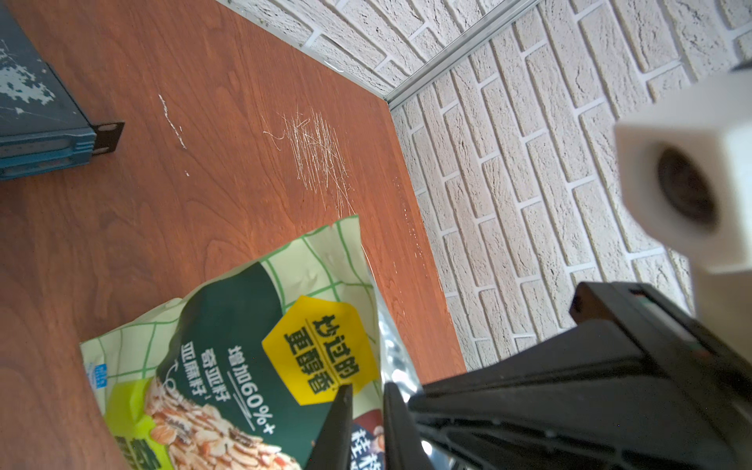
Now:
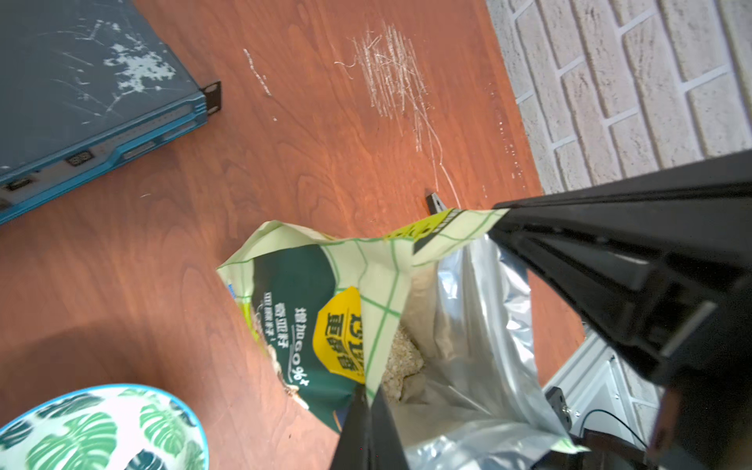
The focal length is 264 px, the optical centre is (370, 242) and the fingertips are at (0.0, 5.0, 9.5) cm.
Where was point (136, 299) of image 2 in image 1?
out of view
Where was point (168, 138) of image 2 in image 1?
[14, 174]
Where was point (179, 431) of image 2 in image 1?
out of view
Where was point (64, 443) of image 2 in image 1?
out of view
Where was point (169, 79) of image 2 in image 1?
[42, 104]
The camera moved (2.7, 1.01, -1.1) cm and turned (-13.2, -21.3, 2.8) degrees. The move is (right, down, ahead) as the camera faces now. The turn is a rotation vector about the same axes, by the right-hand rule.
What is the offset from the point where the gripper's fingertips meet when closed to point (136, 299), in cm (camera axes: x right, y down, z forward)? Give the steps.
Same point in image 1: out of view, so can't triangulate
Estimated depth: about 22.0 cm
Right of the camera: about -19.6 cm
Down from the camera: about 4.5 cm
From the fingertips = (right, down, depth) - fingertips = (-19.6, 4.5, 22.0) - (0.0, 5.0, 9.5) = (-19.6, -0.5, 12.5) cm
If I closed now, would that point be between the fingertips? no
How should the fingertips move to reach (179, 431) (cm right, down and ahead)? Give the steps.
Same point in image 1: out of view, so can't triangulate
Estimated depth: about 20.2 cm
Right of the camera: about -14.7 cm
Down from the camera: about 13.6 cm
From the fingertips = (right, down, depth) - fingertips = (-14.7, 13.6, 20.2) - (0.0, 5.0, 9.5) = (-14.7, 8.6, 10.7) cm
If I closed now, would that point be between the fingertips? no
